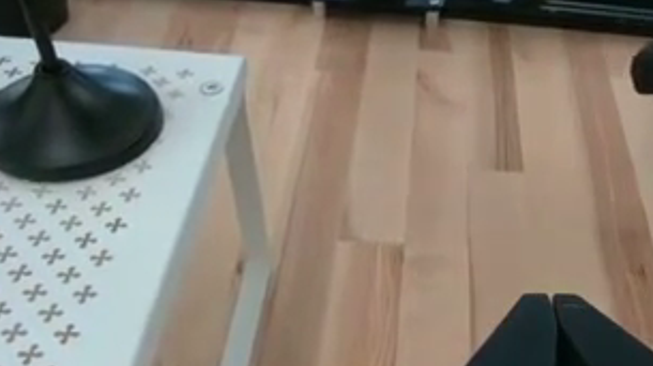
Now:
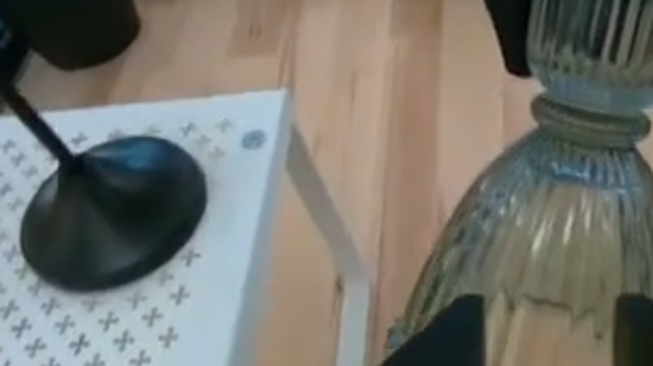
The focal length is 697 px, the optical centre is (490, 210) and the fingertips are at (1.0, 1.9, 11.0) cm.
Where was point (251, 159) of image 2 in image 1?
[207, 103]
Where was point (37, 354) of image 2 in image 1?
out of view
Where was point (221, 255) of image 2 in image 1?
[171, 171]
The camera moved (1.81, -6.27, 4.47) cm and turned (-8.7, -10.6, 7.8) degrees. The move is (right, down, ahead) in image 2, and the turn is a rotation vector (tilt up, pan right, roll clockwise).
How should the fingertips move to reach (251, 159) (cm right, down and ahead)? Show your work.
In image 1: (207, 103)
Lens distortion: small
With the camera's turn undone = (207, 103) rotated by (8.7, 10.6, -7.8) degrees = (324, 31)
Disparity in y = 31 - 159 = -128 px
Pixels from centre = 31 - 210 = -179 px
Depth = (focal length * move down - pixels from centre * move ahead) / disparity = (697 * (-6.27) - (-179) * 4.47) / (-128) = (-4370.19 - (-800.13)) / (-128) = -3570.06 / (-128) = 27.9 cm
Right of the camera = (x - centre x) * depth / focal length = (251 - 490) * 27.9 / 697 = -9.6 cm
Down from the camera = (y - centre y) * depth / focal length = (159 - 210) * 27.9 / 697 = -2.0 cm
Offset = (right, down, depth) - fingertips = (-9.6, -2.0, 27.9) - (1.0, 1.9, 11.0) = (-10.6, -3.9, 16.9) cm
Is that point where the fingertips would close? no
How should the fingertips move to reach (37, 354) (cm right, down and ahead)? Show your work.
In image 1: out of view, so can't triangulate
Depth by eye ≈ 23.6 cm
Right of the camera ≈ -15.5 cm
Down from the camera ≈ 4.9 cm
Offset = (right, down, depth) - fingertips = (-15.5, 4.9, 23.6) - (1.0, 1.9, 11.0) = (-16.5, 3.0, 12.6) cm
Is that point where the fingertips would close? no
